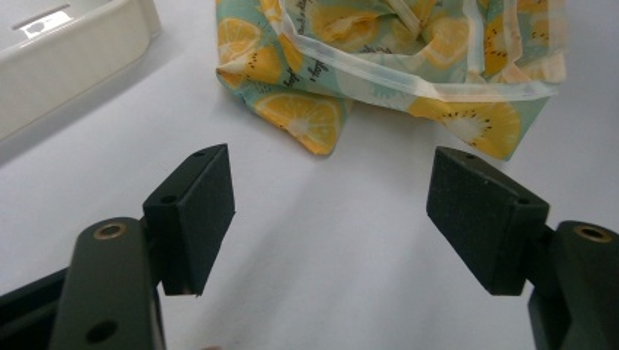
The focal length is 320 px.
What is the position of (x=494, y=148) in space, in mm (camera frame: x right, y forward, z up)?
(81, 139, 12)

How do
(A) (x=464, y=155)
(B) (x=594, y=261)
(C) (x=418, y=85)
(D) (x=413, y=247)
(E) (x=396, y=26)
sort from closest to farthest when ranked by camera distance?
(B) (x=594, y=261) → (A) (x=464, y=155) → (C) (x=418, y=85) → (D) (x=413, y=247) → (E) (x=396, y=26)

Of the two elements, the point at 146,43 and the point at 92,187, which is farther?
the point at 146,43

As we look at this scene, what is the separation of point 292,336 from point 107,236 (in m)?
0.09

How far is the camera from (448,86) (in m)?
0.13

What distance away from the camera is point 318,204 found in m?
0.16

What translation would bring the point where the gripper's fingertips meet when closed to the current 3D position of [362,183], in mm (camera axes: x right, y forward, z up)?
(23, 60, -9)

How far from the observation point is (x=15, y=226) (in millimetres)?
139

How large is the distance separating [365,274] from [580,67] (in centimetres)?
23.7

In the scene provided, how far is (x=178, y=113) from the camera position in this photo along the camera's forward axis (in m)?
0.18

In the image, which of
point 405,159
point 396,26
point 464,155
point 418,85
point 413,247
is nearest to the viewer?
point 464,155

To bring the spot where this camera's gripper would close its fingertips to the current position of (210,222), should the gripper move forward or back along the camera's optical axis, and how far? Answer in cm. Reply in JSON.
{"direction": "back", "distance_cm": 1.8}

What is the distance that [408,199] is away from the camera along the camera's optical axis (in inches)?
6.53

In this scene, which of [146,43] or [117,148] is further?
[146,43]

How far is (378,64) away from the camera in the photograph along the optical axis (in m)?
0.14

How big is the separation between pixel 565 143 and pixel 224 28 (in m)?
0.23

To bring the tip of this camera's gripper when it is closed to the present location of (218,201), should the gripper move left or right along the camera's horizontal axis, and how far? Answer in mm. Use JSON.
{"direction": "left", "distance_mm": 32}

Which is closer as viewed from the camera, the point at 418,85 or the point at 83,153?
the point at 418,85

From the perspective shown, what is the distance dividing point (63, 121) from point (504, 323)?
0.783ft

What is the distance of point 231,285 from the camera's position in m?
0.14

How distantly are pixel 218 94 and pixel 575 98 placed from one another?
0.796ft

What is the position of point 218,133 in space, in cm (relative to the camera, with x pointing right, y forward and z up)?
(-5.0, 17.3, 2.3)

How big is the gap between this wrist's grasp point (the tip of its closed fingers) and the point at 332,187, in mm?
58

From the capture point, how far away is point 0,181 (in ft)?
0.49

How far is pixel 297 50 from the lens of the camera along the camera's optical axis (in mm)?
144

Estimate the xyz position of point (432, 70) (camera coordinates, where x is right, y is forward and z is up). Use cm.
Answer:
(5.9, 15.0, 5.0)

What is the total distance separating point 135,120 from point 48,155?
0.04 metres
